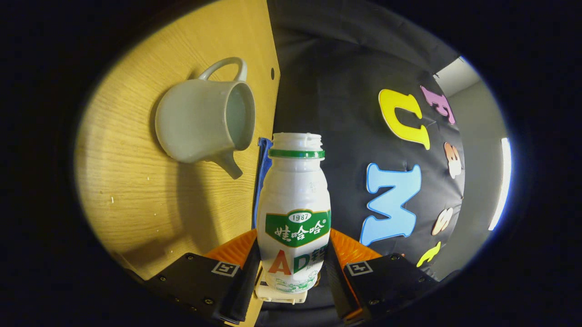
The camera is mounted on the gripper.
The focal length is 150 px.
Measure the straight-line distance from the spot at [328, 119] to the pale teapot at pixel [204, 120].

I'd say 20 inches.

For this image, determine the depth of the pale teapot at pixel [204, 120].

I'd estimate 3 inches.

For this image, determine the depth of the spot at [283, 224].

Approximately 3 inches.

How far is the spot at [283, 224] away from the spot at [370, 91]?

Somewhere around 26 inches.

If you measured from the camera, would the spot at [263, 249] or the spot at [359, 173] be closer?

The spot at [263, 249] is nearer.

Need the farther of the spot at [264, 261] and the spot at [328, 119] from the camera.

I think the spot at [328, 119].

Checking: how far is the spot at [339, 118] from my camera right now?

About 20 inches from the camera.

